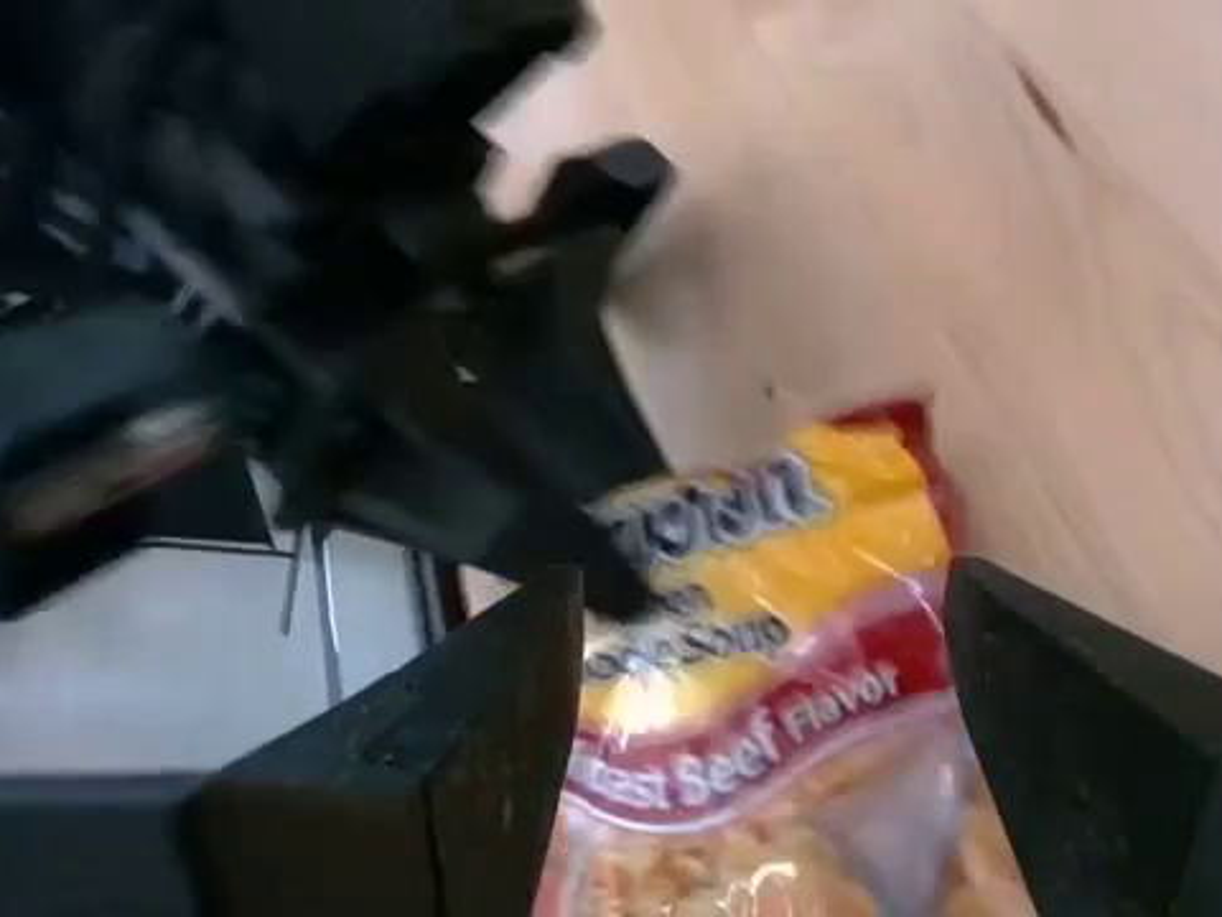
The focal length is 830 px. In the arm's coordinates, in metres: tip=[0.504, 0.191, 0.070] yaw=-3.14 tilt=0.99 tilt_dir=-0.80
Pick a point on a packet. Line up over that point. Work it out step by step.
Packet: pixel (777, 829)
Where the gripper would land: (932, 621)
Error right in the picture: about -0.035 m
Error up in the picture: about -0.035 m
Picture right, in the arm's axes = (cos(yaw), sin(yaw)) = (cos(-3.14), sin(-3.14)) = (-1.000, -0.002)
Picture up, in the arm's axes = (-sin(yaw), cos(yaw)) = (0.002, -1.000)
Move = error right * picture right + error up * picture up = -0.035 * (-1.000, -0.002) + (-0.035) * (0.002, -1.000) = (0.035, 0.035) m
Target = tip + move = (0.504, 0.191) + (0.035, 0.035) = (0.539, 0.226) m
Length of the move = sqrt(0.035^2 + 0.035^2) = 0.049 m
Lined up before the move (within 0.02 m)? 0.049 >= 0.02, so no
